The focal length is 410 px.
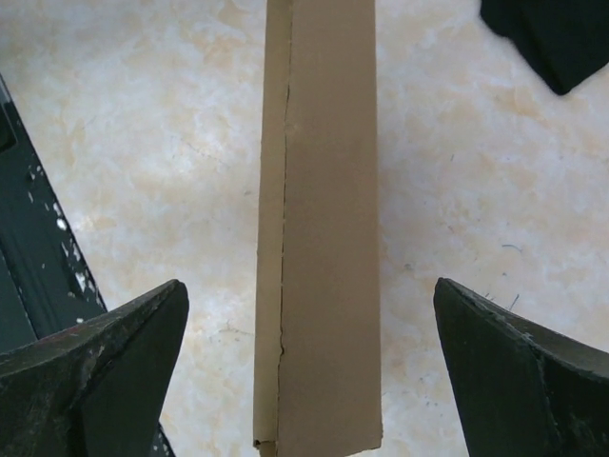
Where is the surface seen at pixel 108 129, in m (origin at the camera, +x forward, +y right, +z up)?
(0.424, -0.199, 0.100)

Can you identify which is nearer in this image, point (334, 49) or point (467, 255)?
point (334, 49)

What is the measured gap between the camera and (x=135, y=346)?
0.350 ft

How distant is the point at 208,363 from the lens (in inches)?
14.78

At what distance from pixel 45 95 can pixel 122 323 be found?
16.99 inches

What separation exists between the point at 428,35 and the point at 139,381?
0.441m

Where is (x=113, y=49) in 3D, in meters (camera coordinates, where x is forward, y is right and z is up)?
(0.442, -0.202, 0.190)

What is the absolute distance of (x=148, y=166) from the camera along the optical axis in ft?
1.361

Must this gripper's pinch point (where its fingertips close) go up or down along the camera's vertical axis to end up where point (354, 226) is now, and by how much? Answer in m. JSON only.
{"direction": "up", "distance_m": 0.023}

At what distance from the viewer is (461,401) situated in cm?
12.0

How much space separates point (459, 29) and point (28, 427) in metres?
0.486

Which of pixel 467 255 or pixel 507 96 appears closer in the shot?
pixel 467 255

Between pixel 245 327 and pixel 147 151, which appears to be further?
pixel 147 151

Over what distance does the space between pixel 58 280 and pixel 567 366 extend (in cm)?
42.6

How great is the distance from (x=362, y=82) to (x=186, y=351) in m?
0.286

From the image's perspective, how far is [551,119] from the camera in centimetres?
40.8

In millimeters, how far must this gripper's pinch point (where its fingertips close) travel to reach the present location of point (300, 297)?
22

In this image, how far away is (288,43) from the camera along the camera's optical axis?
190 millimetres

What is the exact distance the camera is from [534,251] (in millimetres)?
383

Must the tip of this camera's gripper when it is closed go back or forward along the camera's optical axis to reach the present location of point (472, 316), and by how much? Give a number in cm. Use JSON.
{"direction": "back", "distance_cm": 3.6}

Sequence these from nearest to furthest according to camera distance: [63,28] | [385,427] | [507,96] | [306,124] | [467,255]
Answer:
[306,124] → [385,427] → [467,255] → [507,96] → [63,28]

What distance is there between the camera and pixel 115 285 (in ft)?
1.288

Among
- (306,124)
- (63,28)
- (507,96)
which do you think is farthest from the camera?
(63,28)

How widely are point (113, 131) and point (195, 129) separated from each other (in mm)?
83

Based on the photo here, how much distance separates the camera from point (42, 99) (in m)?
0.434

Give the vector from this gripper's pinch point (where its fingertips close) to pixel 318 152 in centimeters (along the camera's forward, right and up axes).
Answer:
(3.7, 0.4, 5.5)

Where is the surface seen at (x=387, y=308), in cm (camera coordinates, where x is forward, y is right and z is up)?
(37.8, 7.7, -7.5)
